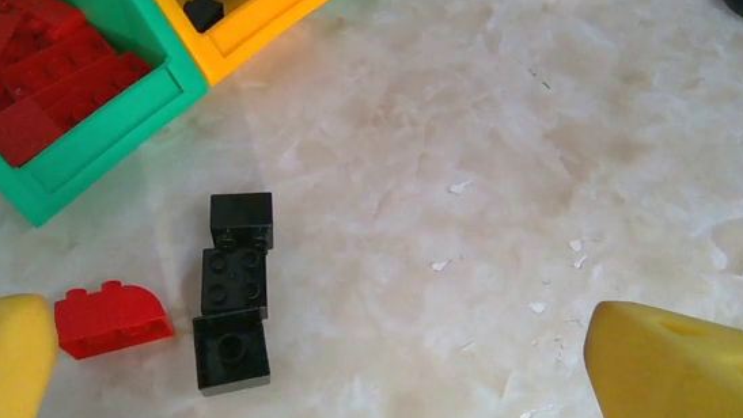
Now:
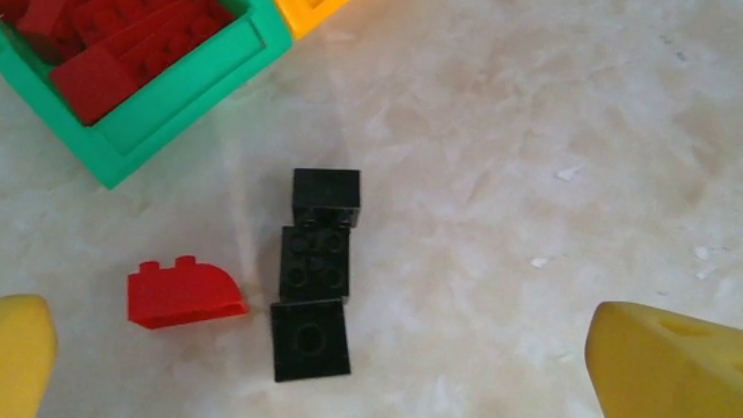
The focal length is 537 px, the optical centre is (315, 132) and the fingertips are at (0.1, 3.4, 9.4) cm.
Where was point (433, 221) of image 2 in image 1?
[344, 238]
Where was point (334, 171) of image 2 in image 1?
[248, 195]
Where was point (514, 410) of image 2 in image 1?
[424, 399]
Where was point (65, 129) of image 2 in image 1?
out of view
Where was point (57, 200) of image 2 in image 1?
out of view
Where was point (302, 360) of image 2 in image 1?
[224, 367]
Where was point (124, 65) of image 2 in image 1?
[51, 115]
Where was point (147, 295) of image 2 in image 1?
[73, 319]
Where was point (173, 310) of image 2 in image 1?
[99, 330]
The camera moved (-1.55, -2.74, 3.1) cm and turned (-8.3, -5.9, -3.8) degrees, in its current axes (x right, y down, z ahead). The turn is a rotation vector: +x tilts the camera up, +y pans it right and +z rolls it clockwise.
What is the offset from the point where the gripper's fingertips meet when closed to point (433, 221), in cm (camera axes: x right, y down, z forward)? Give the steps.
Match in image 1: (344, 238)
Lens distortion: small
With the camera's turn undone = (344, 238) rotated by (8.3, 5.9, 3.8) degrees = (394, 163)
Shift in y = 163 − 221 = -58 px
Pixels from centre = 163 − 132 = 31 px
Depth = (focal length × move down − pixels from centre × move ahead) ÷ shift = (537 × (-2.74) − 31 × 3.1) ÷ (-58) = (-1471.38 − 96.1) ÷ (-58) = -1567.48 ÷ (-58) = 27.0 cm
Right of the camera = (x − centre x) × depth ÷ focal length = (433 − 315) × 27.0 ÷ 537 = 5.9 cm
Down from the camera = (y − centre y) × depth ÷ focal length = (221 − 132) × 27.0 ÷ 537 = 4.5 cm
From the fingertips = (right, down, depth) − fingertips = (5.9, 4.5, 27.0) − (0.1, 3.4, 9.4) = (5.8, 1.1, 17.6) cm
Between the fingers? no
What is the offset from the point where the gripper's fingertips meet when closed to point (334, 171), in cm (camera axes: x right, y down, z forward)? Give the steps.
Match in image 1: (248, 195)
Lens distortion: small
With the camera's turn undone = (248, 195) rotated by (8.3, 5.9, 3.8) degrees = (303, 114)
Shift in y = 114 − 171 = -57 px
Pixels from centre = 114 − 132 = -18 px
Depth = (focal length × move down − pixels from centre × move ahead) ÷ shift = (537 × (-2.74) − (-18) × 3.1) ÷ (-57) = (-1471.38 − (-55.8)) ÷ (-57) = -1415.58 ÷ (-57) = 24.8 cm
Right of the camera = (x − centre x) × depth ÷ focal length = (334 − 315) × 24.8 ÷ 537 = 0.9 cm
Down from the camera = (y − centre y) × depth ÷ focal length = (171 − 132) × 24.8 ÷ 537 = 1.8 cm
From the fingertips = (right, down, depth) − fingertips = (0.9, 1.8, 24.8) − (0.1, 3.4, 9.4) = (0.8, -1.6, 15.4) cm
Between the fingers? no
